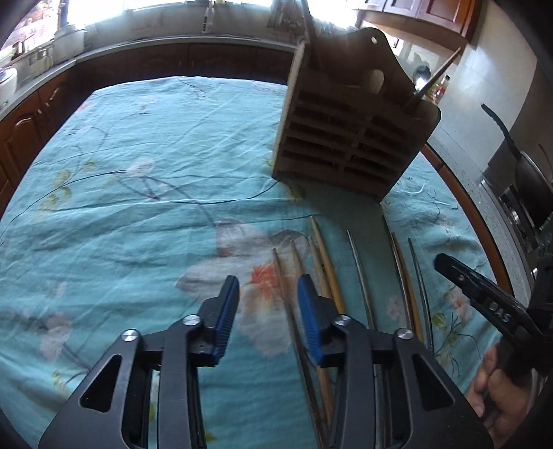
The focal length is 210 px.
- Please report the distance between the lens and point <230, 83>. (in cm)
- The depth is 36.1 cm.
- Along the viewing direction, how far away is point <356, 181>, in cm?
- Its depth is about 21.3 cm.
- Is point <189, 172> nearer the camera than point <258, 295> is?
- Nope.
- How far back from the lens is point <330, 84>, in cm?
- About 13.4 cm.
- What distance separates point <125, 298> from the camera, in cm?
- The depth is 11.5 cm.
